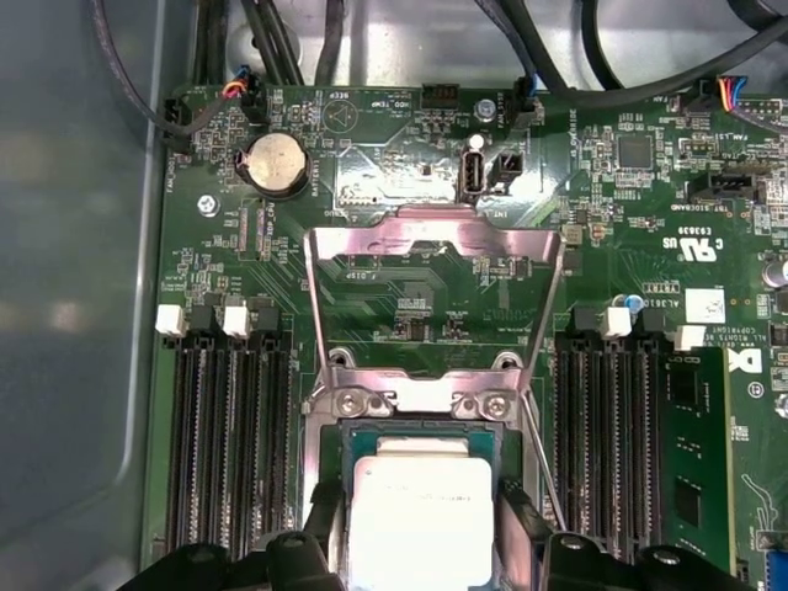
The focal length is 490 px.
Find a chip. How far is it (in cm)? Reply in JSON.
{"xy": [635, 154], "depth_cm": 16.7}
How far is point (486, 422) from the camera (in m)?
0.15
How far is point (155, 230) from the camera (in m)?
0.17
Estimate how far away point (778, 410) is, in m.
0.16
